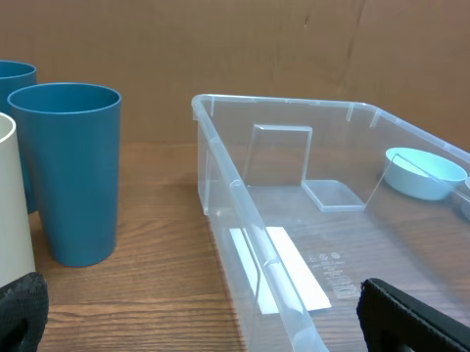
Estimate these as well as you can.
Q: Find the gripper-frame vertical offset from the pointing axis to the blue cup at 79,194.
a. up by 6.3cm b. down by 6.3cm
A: b.
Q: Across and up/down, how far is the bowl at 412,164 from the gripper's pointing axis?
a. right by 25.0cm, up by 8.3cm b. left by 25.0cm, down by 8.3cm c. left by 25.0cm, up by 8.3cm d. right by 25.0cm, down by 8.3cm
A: d.
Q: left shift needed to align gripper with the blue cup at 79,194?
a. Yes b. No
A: a.
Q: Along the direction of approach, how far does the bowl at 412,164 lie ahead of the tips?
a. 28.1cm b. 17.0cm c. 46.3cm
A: a.
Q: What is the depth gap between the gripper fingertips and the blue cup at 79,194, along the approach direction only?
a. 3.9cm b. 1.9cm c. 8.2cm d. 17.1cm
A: d.
